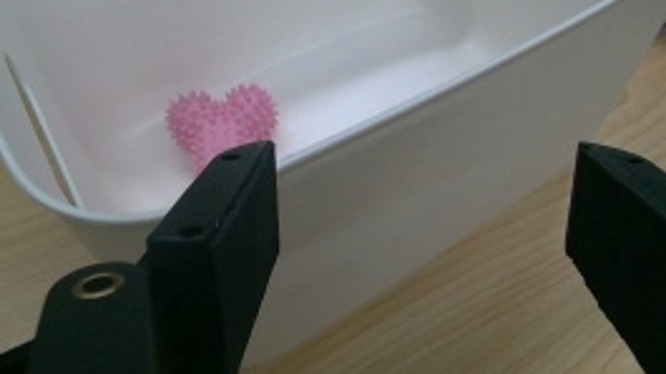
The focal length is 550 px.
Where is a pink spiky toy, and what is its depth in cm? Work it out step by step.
Pixel: (222, 121)
Edge pixels: (174, 142), (269, 96)
Span in the image = √((269 - 174)² + (142 - 96)²) = 106 px
Physical span ≈ 5.4 cm
Distance from the camera = focal length · physical span / span in the image = 550 · 5.4 / 106 = 28.0 cm
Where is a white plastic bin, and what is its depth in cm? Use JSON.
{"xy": [443, 161], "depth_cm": 17.8}
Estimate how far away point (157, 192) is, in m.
0.282
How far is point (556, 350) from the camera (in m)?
0.248
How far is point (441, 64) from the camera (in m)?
0.348
